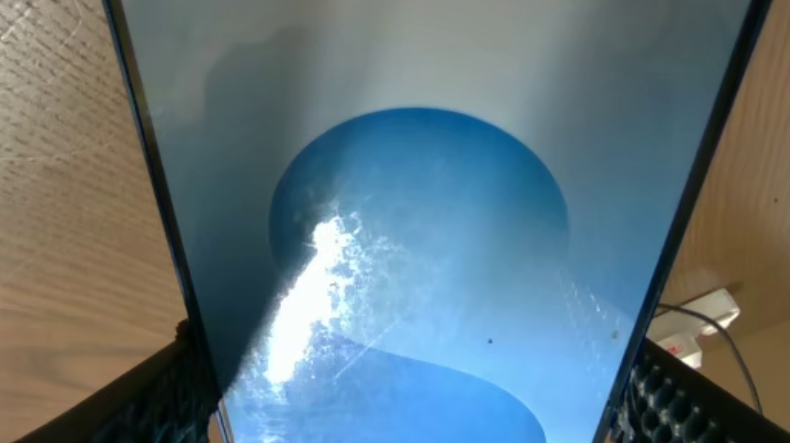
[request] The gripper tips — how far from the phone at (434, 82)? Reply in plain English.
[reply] Distance from the claw tips to the phone at (434, 82) is estimated at 0.057 meters.
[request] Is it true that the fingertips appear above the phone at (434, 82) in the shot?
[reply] No.
